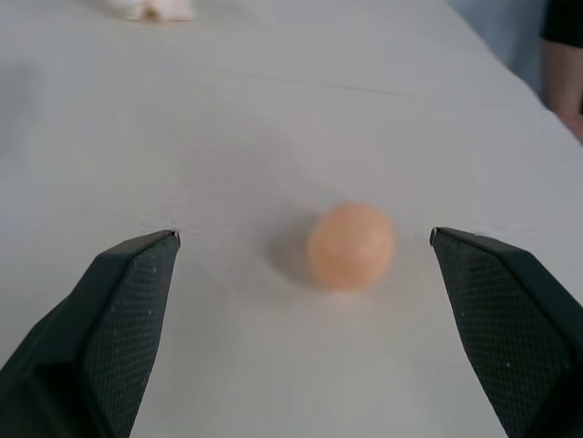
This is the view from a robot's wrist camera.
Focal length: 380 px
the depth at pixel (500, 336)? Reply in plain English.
The range from the camera to pixel (500, 336) is 7.2 cm.
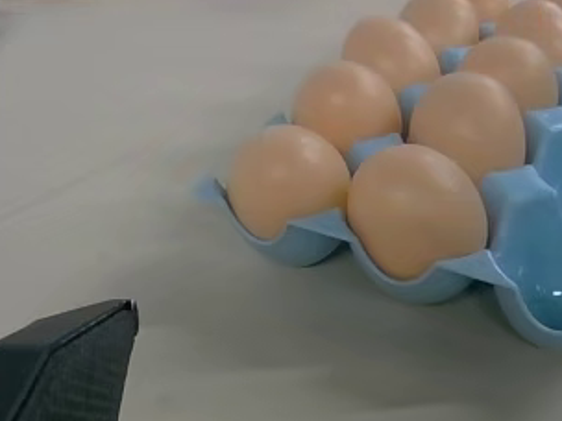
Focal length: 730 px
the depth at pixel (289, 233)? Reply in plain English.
The range from the camera to pixel (289, 233) is 22.1 cm.
